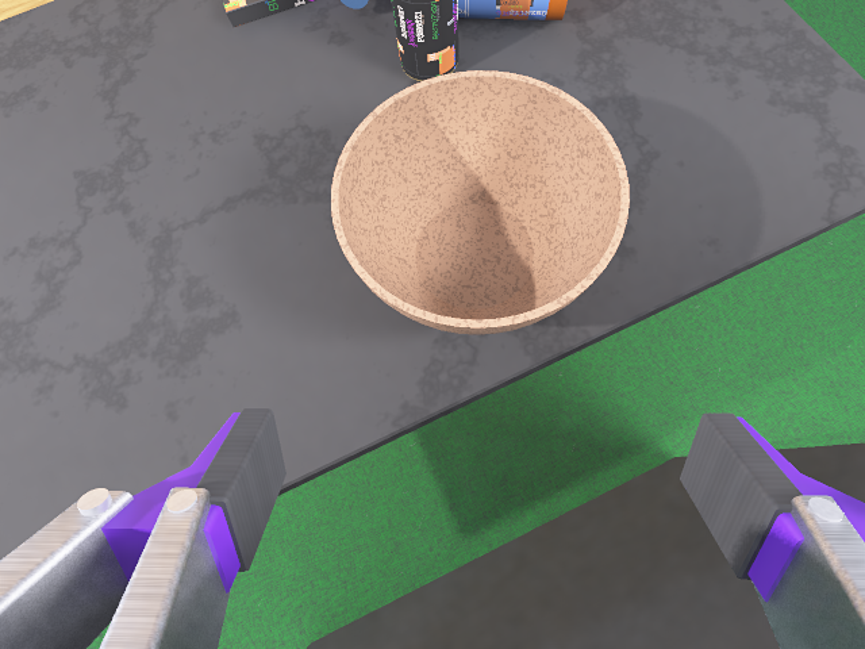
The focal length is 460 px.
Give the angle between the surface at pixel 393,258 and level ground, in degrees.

58

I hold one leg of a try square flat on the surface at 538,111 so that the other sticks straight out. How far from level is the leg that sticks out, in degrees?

11

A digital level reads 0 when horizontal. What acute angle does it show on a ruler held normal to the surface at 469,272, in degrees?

90

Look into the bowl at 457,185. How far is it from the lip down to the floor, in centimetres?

8.7

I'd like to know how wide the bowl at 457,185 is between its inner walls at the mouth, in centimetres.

16.6

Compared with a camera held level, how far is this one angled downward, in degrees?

72

